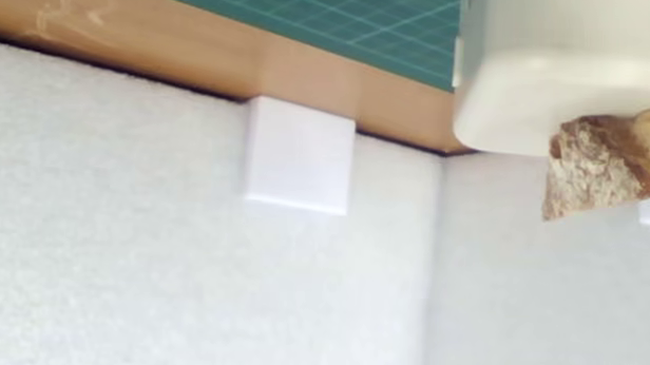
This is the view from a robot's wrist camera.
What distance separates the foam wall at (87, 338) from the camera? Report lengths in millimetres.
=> about 447mm
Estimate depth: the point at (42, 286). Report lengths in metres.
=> about 0.437m
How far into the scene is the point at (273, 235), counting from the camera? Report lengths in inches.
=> about 20.2in
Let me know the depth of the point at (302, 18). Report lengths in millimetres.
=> about 351mm
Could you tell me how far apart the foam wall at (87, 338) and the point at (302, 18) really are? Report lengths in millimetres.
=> about 218mm
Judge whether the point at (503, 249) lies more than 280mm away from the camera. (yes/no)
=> yes
